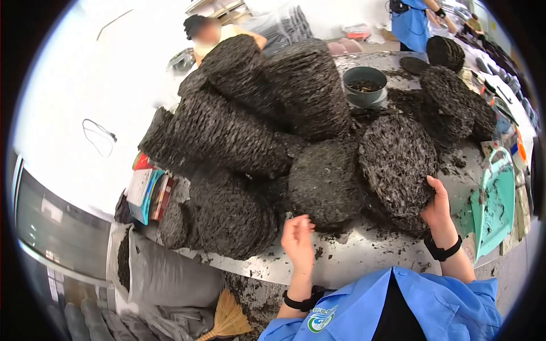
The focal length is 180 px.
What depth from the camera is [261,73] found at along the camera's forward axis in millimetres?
489

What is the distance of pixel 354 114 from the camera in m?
0.610

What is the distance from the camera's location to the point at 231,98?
0.550m

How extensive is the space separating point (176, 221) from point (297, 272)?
1.664 feet

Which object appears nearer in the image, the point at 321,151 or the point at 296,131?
the point at 321,151

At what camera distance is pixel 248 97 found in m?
0.552

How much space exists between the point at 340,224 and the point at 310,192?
108 millimetres

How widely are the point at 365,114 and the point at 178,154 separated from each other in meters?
0.741

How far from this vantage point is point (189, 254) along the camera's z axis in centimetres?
67.4

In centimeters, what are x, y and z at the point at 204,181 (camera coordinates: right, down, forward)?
(-28.6, 1.8, 62.8)

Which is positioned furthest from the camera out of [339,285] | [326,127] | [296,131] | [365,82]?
[365,82]

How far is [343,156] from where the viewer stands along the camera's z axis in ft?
1.309

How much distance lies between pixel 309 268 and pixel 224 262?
37.9 cm

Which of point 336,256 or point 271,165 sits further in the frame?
point 271,165

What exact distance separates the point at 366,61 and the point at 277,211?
0.934 meters

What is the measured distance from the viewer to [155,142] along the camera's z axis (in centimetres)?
52.6

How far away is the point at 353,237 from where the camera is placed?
17.88 inches

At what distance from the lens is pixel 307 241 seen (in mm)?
349

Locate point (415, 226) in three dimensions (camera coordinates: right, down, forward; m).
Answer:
(0.371, 0.135, 0.357)

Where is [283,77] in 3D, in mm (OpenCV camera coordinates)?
(12, -256, 406)

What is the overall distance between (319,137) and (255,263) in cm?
47.2

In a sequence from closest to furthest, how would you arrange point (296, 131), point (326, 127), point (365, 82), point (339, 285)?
1. point (339, 285)
2. point (326, 127)
3. point (296, 131)
4. point (365, 82)
